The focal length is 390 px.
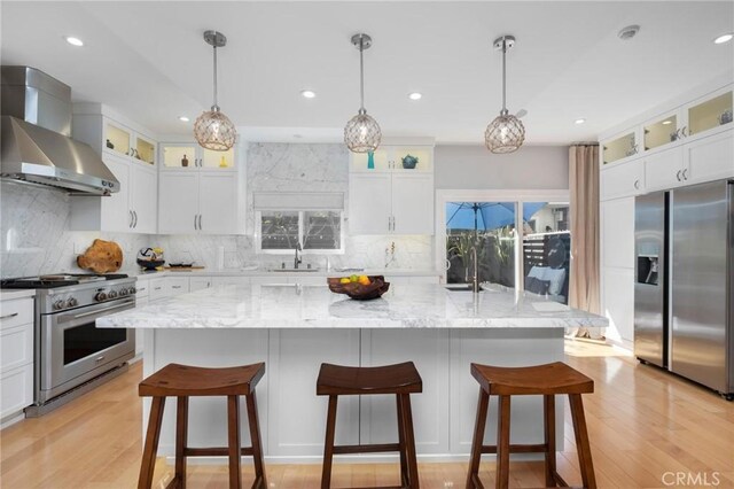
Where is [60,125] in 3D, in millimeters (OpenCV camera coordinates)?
(-2613, -1011, 3330)

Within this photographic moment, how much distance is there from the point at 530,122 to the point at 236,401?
13.9 feet

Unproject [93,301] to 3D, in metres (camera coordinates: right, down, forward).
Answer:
(-2.32, 0.48, 3.31)

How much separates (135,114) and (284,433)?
3.69m

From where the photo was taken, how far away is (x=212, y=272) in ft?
15.2

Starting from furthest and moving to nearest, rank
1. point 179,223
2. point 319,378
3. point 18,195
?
point 179,223 → point 18,195 → point 319,378

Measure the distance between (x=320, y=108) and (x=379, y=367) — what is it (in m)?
2.64

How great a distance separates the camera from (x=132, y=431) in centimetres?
259

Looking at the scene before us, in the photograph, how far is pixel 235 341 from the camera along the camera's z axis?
2.08m

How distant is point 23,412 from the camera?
2795 millimetres

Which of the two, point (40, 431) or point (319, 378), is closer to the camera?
point (319, 378)

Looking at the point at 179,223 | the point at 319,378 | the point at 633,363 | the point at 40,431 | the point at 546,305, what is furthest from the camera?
the point at 179,223

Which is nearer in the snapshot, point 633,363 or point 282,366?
point 282,366

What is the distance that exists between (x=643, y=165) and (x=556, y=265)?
1790 millimetres

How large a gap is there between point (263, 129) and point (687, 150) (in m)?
4.30

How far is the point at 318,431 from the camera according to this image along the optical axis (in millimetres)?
2111

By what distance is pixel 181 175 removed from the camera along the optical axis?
4871 millimetres

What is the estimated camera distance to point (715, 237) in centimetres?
319

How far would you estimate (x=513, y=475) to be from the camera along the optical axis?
2.08m

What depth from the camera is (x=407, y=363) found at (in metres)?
1.86

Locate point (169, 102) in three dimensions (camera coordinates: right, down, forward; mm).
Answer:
(-1912, -1369, 3777)

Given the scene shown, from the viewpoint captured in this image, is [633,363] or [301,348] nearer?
[301,348]

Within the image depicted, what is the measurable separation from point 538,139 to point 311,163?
300 cm
